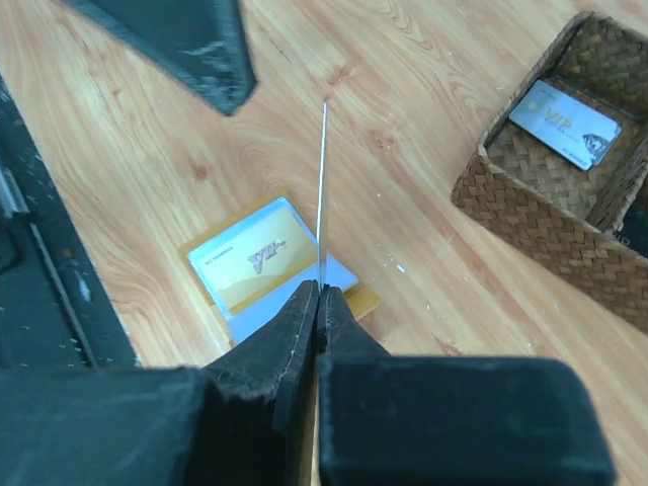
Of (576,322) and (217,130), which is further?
(217,130)

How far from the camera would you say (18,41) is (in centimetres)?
45.9

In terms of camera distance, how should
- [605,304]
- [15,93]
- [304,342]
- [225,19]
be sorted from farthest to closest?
1. [15,93]
2. [605,304]
3. [225,19]
4. [304,342]

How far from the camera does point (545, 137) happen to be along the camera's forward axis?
15.33 inches

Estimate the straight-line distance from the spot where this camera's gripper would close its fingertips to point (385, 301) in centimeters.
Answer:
20.7

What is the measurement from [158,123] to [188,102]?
35 mm

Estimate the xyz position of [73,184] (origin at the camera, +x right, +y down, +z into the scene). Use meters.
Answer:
(-0.224, -0.052, 0.393)

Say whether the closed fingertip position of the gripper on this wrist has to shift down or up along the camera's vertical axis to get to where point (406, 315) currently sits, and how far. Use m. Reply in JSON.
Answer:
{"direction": "down", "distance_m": 0.040}

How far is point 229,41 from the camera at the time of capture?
13.8 cm

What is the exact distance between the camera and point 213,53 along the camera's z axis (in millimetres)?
138

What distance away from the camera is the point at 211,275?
0.346 m

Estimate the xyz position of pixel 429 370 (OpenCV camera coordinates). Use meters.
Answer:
(0.008, 0.010, 0.033)

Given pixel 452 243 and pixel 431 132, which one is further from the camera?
pixel 431 132

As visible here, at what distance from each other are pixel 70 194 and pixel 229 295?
0.179m

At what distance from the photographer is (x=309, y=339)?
0.099m

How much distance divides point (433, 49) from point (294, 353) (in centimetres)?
43.9

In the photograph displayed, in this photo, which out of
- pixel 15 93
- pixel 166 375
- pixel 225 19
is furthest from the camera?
pixel 15 93

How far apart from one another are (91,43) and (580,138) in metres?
0.495

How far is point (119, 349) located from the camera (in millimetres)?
342

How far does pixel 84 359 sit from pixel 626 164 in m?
0.466

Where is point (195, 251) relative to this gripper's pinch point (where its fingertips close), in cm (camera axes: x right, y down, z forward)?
(-10.2, -1.0, 20.5)

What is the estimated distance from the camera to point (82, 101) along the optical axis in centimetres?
42.8

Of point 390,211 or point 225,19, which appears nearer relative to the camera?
point 225,19

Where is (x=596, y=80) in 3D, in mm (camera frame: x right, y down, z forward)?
(259, -154, 399)

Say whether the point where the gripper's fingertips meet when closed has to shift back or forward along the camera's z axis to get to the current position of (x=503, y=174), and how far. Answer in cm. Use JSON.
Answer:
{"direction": "forward", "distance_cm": 15.1}

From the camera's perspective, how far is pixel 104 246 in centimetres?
37.1
